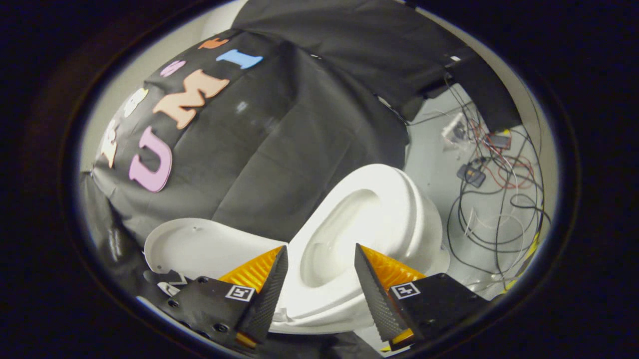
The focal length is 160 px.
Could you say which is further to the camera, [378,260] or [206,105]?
[206,105]

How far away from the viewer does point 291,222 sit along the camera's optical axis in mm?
720

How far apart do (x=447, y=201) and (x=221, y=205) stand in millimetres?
882

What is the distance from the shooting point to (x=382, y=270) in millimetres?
98

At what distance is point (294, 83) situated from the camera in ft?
2.35

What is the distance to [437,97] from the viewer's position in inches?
28.50

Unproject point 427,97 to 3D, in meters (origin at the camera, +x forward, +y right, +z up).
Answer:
(0.766, 0.699, 0.673)

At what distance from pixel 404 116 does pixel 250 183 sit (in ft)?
3.44

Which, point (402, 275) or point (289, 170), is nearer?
point (402, 275)

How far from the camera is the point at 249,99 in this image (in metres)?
0.64

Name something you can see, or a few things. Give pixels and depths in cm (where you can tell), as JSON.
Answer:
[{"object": "floor", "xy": [430, 164], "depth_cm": 61.5}, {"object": "toilet lid", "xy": [199, 247], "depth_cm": 33.3}, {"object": "toilet bowl", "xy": [369, 219]}, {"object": "black cloth wall", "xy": [279, 149], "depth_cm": 70.2}]

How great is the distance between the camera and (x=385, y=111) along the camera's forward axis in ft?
3.01

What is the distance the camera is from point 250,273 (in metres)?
0.09

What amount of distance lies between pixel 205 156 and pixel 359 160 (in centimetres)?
75.1

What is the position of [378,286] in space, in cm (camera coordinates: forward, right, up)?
(7.7, 3.4, -7.0)

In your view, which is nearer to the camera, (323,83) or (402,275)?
(402,275)

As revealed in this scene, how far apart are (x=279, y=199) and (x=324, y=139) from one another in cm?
39.2

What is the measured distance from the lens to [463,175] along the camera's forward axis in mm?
418
